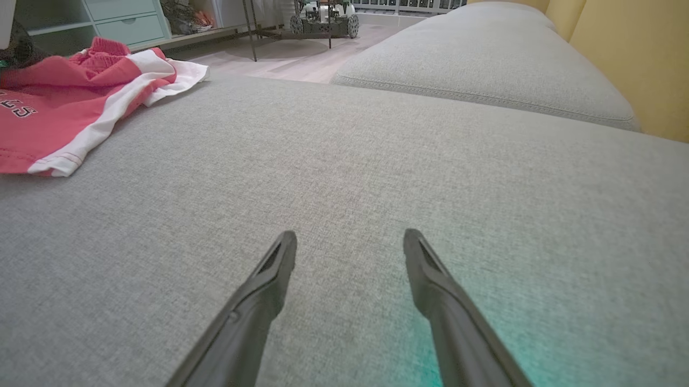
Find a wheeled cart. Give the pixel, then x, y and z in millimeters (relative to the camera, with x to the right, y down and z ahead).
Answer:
(323, 21), at (-217, -1933, 2615)

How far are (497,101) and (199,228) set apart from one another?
1.575 ft

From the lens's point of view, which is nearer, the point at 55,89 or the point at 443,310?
the point at 443,310

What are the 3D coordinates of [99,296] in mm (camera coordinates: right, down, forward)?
(-108, 36, 112)

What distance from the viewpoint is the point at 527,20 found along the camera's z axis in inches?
41.54

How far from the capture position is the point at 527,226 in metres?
0.13

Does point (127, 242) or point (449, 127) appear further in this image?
point (449, 127)

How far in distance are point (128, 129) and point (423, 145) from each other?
0.816 feet

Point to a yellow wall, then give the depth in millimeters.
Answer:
(635, 54), 506 millimeters

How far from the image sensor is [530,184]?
15.6 centimetres

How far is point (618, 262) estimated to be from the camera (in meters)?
0.12

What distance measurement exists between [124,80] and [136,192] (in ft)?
0.65

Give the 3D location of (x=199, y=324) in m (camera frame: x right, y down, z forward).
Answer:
(-0.056, 0.043, 0.102)

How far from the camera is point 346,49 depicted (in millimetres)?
2311

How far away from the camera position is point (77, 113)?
0.23m

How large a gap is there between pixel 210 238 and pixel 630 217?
220 millimetres

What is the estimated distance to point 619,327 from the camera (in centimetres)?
9.4

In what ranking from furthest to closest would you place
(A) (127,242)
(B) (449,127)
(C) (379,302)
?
(B) (449,127)
(A) (127,242)
(C) (379,302)

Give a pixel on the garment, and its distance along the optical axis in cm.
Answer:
(54,107), 22.6 cm

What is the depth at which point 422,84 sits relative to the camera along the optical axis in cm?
46.9
